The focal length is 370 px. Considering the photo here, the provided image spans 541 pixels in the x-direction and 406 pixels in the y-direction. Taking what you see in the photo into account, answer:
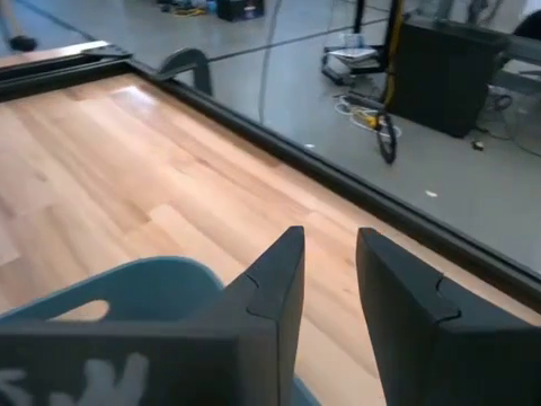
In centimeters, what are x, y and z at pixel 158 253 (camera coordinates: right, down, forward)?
(-9.2, 4.2, 31.1)

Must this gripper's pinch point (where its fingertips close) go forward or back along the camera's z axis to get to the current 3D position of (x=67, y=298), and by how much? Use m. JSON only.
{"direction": "forward", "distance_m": 0.075}

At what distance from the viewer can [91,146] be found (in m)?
0.435

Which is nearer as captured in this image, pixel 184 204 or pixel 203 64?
pixel 184 204

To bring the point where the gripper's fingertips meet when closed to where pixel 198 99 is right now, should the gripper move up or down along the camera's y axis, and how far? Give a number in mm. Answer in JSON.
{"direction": "up", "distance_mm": 158}

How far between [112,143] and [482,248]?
408 millimetres

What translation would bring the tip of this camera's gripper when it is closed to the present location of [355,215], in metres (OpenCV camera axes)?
(0.064, -0.006, 0.244)

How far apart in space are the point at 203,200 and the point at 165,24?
403.0 centimetres

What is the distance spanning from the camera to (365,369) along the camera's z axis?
0.234 m

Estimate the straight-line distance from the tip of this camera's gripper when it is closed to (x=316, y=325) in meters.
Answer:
0.167

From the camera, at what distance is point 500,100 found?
99.99 inches

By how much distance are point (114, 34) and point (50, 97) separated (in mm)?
3480

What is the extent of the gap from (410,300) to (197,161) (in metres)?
0.371

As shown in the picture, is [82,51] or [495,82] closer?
[82,51]

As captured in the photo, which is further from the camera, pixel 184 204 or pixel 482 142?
pixel 482 142

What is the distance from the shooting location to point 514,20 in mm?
2299

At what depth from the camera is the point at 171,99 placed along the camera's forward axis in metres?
0.534

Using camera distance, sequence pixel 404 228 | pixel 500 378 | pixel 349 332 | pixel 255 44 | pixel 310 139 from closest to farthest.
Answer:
pixel 500 378 < pixel 349 332 < pixel 404 228 < pixel 310 139 < pixel 255 44

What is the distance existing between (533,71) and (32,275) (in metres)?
3.092

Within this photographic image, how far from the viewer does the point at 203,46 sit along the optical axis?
336.5 centimetres

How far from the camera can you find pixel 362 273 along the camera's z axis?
9.5 cm

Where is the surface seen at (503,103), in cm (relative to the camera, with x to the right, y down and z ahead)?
(172.2, -73.9, 254.4)

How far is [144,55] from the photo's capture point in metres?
3.102

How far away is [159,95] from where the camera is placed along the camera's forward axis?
545 mm

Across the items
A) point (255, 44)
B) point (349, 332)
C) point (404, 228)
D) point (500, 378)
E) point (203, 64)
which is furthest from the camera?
point (255, 44)

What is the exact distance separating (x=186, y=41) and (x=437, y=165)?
259.4cm

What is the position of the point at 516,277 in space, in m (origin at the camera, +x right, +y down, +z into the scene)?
(0.196, 0.060, 0.273)
